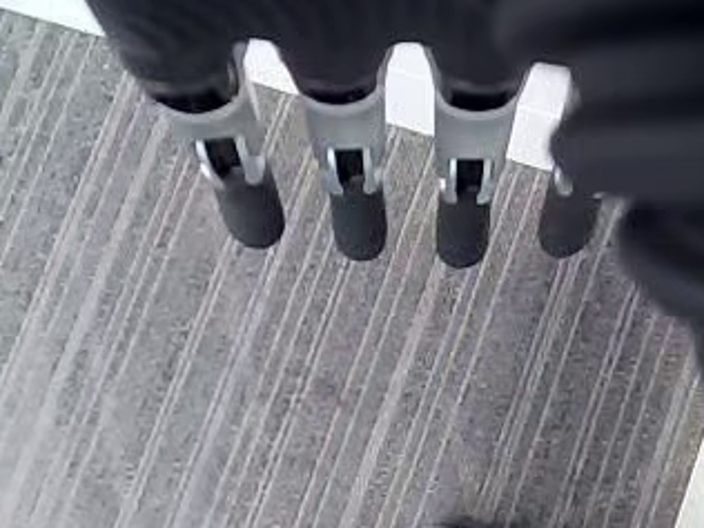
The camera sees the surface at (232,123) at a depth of 144 millimeters.
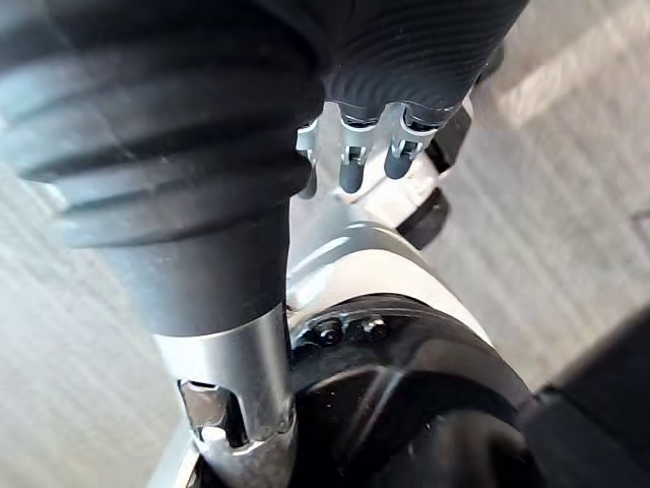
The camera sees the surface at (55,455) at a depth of 763 millimeters.
